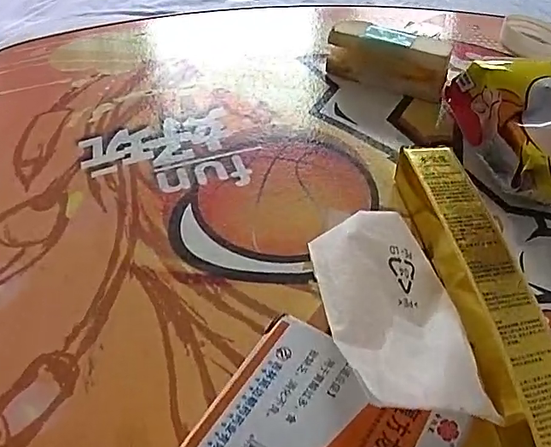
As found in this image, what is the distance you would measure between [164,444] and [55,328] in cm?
4.7

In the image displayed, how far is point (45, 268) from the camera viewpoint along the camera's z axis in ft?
0.490

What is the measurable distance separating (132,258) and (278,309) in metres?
0.047

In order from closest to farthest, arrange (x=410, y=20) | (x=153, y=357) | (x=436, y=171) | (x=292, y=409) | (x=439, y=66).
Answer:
(x=292, y=409) → (x=153, y=357) → (x=436, y=171) → (x=439, y=66) → (x=410, y=20)

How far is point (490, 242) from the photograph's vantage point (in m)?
0.140

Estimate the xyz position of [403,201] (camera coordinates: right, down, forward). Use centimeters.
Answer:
(4.1, -0.8, 16.8)

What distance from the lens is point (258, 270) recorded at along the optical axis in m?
0.148

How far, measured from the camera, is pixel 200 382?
0.409 feet

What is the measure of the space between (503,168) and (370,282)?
0.080 m

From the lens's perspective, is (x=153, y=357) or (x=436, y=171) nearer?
(x=153, y=357)

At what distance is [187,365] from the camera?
12.8 centimetres

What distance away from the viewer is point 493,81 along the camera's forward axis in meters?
0.174

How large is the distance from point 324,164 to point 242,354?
0.254 ft

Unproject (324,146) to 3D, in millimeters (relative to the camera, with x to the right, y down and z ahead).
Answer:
(17, -28, 186)

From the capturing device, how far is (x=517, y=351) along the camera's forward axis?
0.383ft

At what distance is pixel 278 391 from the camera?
10.5 centimetres

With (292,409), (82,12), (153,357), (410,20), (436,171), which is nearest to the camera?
(292,409)

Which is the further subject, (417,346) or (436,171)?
(436,171)

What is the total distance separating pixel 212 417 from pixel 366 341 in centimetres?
3.6

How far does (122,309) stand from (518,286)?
0.356ft

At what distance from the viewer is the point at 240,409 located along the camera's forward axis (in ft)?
0.337

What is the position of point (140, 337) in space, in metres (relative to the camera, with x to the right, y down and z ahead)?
(-0.036, 0.030, 0.133)

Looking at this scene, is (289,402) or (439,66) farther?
(439,66)
